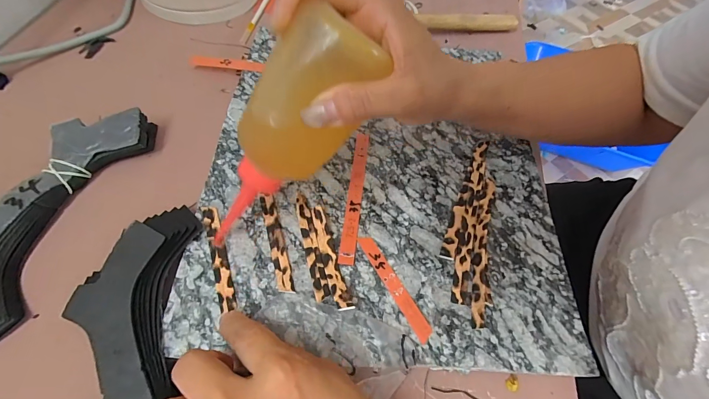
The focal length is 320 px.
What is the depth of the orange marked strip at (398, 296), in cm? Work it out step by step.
Opposite edges: (361, 237), (428, 339)
Actual size ~ 9.1 cm
Size in pixels = sqrt((428 - 361)**2 + (339 - 237)**2) = 122 px
Depth = focal length * actual size / size in pixels = 320 * 9.1 / 122 = 23.9 cm
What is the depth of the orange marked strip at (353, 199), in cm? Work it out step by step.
Opposite edges: (365, 134), (344, 265)
Actual size ~ 11.4 cm
Size in pixels = sqrt((365 - 344)**2 + (265 - 134)**2) = 133 px
Depth = focal length * actual size / size in pixels = 320 * 11.4 / 133 = 27.4 cm
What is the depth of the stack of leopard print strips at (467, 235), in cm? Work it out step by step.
Opposite edges: (482, 141), (476, 328)
Actual size ~ 15.5 cm
Size in pixels = sqrt((482 - 476)**2 + (328 - 141)**2) = 187 px
Depth = focal length * actual size / size in pixels = 320 * 15.5 / 187 = 26.5 cm
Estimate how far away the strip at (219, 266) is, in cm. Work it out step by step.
Opposite edges: (208, 206), (229, 311)
Actual size ~ 7.9 cm
Size in pixels = sqrt((229 - 208)**2 + (311 - 206)**2) = 107 px
Depth = focal length * actual size / size in pixels = 320 * 7.9 / 107 = 23.6 cm
